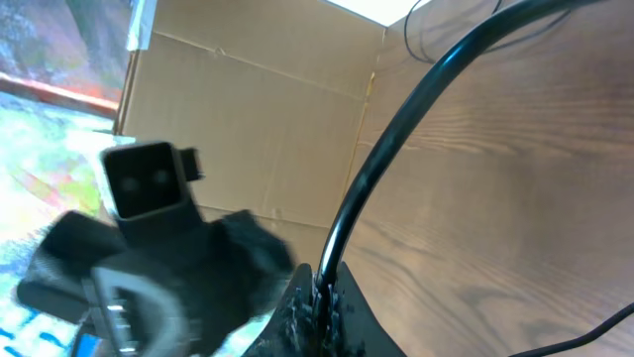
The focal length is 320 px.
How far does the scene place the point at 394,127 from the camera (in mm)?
82

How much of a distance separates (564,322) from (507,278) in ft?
0.26

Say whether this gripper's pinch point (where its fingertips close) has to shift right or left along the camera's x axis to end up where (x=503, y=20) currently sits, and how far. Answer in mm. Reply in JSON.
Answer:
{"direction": "right", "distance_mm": 48}

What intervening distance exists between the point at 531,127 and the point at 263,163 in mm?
606

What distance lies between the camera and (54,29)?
2.292 ft

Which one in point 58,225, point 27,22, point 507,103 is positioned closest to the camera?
point 58,225

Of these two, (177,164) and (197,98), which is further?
(197,98)

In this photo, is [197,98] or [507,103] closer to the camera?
[507,103]

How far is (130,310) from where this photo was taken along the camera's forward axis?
0.512 ft

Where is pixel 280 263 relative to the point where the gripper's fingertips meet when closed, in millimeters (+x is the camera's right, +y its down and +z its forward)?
(-16, 6, 57)

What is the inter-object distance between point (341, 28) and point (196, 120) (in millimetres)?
460

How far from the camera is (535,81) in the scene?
1.456 feet

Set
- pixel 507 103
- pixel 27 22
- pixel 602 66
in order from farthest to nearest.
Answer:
1. pixel 27 22
2. pixel 507 103
3. pixel 602 66

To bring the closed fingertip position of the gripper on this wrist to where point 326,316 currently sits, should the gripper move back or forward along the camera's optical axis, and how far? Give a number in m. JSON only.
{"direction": "back", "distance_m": 0.028}

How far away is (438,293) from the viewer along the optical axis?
52.3 cm

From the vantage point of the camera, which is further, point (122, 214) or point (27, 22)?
point (27, 22)

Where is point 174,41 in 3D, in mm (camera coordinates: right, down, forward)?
(-334, -325, 767)

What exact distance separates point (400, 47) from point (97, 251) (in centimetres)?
79.6

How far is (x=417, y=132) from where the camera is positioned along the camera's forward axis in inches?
26.39

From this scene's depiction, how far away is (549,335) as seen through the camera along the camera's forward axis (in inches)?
14.13

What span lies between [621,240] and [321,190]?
664mm

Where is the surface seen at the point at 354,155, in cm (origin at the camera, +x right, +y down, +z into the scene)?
(11.5, -6.2, 92.8)

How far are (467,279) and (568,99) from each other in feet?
0.91

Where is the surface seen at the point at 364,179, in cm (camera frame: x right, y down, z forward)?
(1.3, 0.1, 8.5)

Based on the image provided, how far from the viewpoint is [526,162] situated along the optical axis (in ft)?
1.41

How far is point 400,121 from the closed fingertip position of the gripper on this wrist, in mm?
55

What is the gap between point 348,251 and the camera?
0.84 meters
